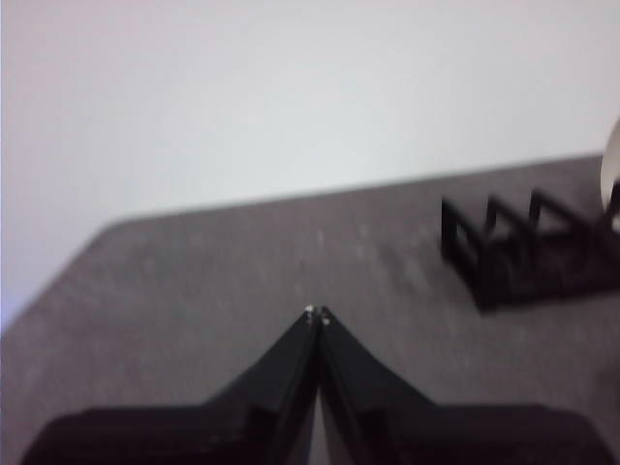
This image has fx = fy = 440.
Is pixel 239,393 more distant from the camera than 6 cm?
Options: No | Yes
Yes
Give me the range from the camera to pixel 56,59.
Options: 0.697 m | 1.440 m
0.697 m
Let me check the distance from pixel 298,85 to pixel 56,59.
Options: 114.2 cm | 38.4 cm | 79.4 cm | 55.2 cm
38.4 cm
